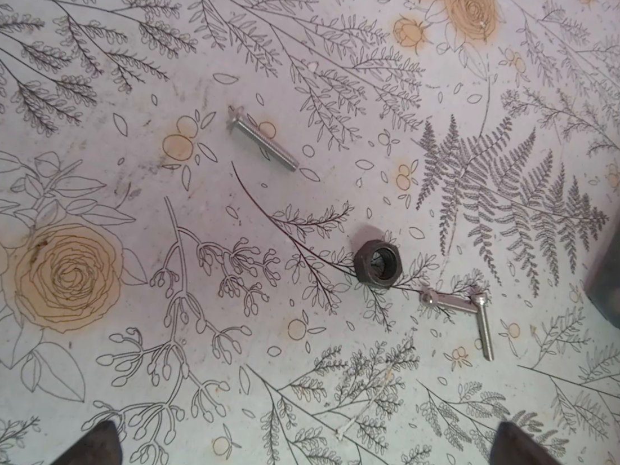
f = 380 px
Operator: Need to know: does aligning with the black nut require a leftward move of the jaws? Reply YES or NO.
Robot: NO.
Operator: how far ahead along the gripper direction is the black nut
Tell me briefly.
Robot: The axial distance from the jaws to the black nut is 10.2 cm.
